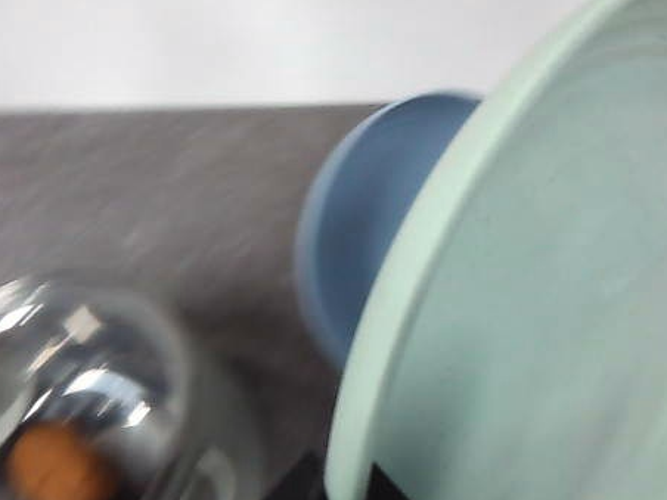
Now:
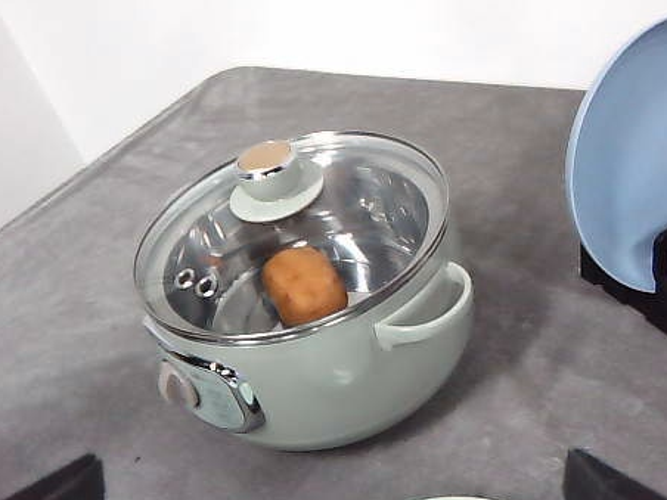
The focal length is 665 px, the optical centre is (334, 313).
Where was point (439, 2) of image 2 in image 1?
[163, 28]
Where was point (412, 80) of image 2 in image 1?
[164, 109]
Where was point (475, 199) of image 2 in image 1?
[251, 271]
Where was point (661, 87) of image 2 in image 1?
[391, 182]
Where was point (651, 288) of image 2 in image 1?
hidden
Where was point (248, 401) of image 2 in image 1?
out of view
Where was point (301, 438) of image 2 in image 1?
out of view
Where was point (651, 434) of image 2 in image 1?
out of view
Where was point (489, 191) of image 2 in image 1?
[263, 257]
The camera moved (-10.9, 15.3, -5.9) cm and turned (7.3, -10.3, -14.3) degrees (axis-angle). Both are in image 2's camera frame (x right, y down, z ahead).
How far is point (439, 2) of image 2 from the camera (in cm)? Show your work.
In image 1: (163, 28)
Lens distortion: small
Without the rotation = (163, 28) rotated by (-7.3, 10.3, 14.3) degrees = (350, 111)
Disparity in y = 111 - 2 = 109 px
Pixels from centre = 111 - 313 = -202 px
Depth = (focal length × move down - pixels from centre × move ahead) / disparity = (665 × 15.3 - (-202) × (-5.9)) / 109 = (10174.5 - 1191.8) / 109 = 8982.7 / 109 = 82.4 cm
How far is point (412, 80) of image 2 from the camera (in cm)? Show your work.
In image 1: (164, 109)
Lens distortion: small
Without the rotation = (164, 109) rotated by (-7.3, 10.3, 14.3) degrees = (331, 183)
Disparity in y = 183 - 80 = 103 px
Pixels from centre = 183 - 313 = -130 px
Depth = (focal length × move down - pixels from centre × move ahead) / disparity = (665 × 15.3 - (-130) × (-5.9)) / 103 = (10174.5 - 767) / 103 = 9407.5 / 103 = 91.3 cm
